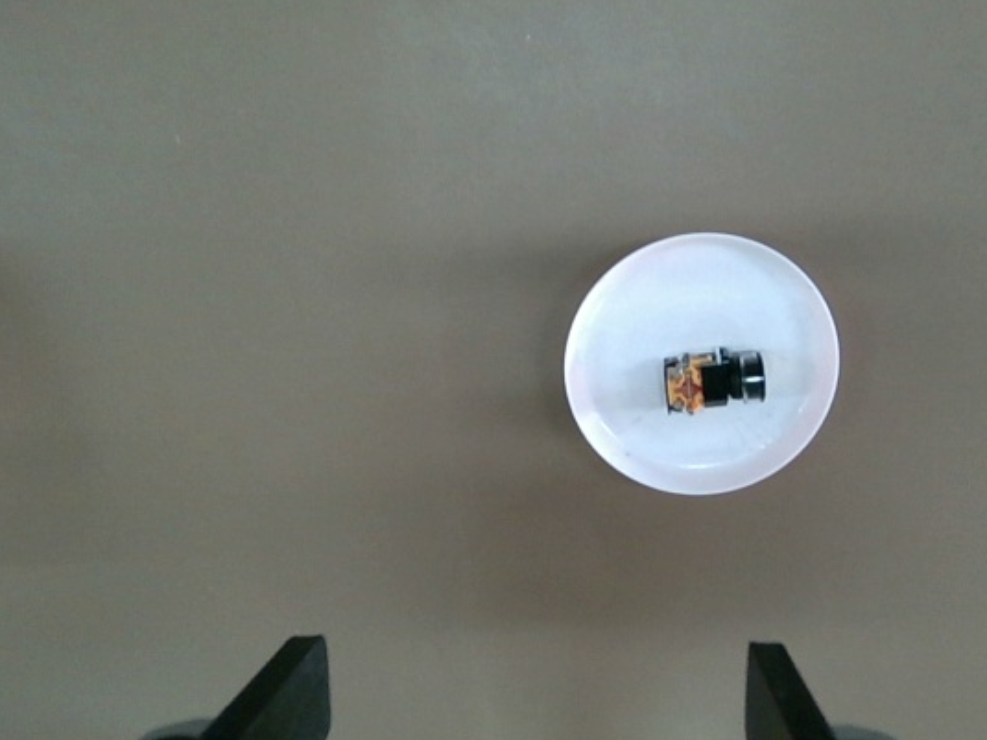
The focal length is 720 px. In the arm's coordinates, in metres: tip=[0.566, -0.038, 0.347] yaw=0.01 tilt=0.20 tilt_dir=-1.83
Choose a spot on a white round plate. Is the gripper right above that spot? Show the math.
White round plate: pixel (694, 294)
Spot straight below the gripper: (596, 333)
Gap right in the picture ~ 0.066 m
Gap up in the picture ~ 0.026 m
Picture right, in the arm's axes = (cos(yaw), sin(yaw)) = (cos(0.01), sin(0.01)) = (1.000, 0.010)
Picture up, in the arm's axes = (-sin(yaw), cos(yaw)) = (-0.010, 1.000)
Move = gap right * picture right + gap up * picture up = 0.066 * (1.000, 0.010) + 0.026 * (-0.010, 1.000) = (0.066, 0.027) m
New position = tip + move = (0.566, -0.038) + (0.066, 0.027) = (0.632, -0.011) m
Length of the move = sqrt(0.066**2 + 0.027**2) = 0.071 m
Lined up (within 0.02 m)? 0.071 >= 0.02, so no
